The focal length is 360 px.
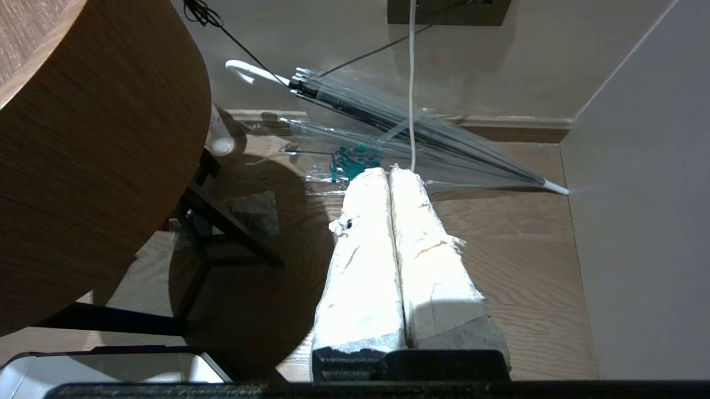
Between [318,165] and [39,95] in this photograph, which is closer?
[39,95]

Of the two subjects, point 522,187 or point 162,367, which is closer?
point 162,367

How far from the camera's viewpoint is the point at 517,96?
0.710 m

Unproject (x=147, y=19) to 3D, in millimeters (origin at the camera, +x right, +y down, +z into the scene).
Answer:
(-150, -130, 252)

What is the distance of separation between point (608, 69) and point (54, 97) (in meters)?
0.772

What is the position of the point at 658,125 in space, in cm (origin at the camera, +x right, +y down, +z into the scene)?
(45.3, -11.3, 52.4)

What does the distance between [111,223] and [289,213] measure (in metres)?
0.542

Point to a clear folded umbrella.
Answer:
[421, 133]

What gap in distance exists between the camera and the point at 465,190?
79.4 centimetres

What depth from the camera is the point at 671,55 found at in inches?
19.83

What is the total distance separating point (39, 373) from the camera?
443mm

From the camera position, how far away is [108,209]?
0.843 ft

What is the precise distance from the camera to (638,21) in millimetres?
531

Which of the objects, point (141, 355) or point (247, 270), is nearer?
point (141, 355)

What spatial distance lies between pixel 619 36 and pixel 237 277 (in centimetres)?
82.0

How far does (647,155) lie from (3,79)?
734mm

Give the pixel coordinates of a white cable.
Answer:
[411,83]

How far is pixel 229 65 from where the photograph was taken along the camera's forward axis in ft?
2.143

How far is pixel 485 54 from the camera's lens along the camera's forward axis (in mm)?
611
